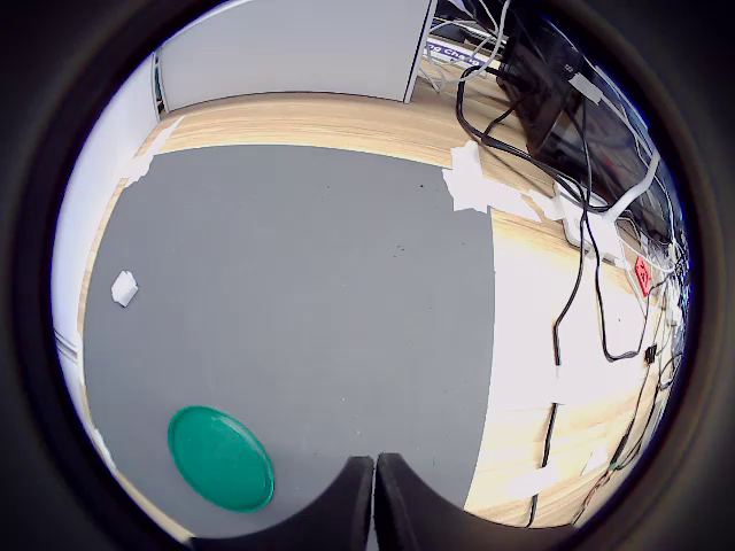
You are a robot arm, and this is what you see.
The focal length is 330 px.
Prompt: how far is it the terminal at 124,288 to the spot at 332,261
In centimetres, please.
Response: My estimate is 17.8 cm.

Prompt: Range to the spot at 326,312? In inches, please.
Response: Estimated at 8.0 in.

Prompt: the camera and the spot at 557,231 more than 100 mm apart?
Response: yes

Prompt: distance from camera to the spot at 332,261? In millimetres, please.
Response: The spot at 332,261 sits about 215 mm away.

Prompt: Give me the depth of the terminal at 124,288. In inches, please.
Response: Roughly 6.8 in.

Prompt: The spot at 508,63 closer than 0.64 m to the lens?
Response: yes

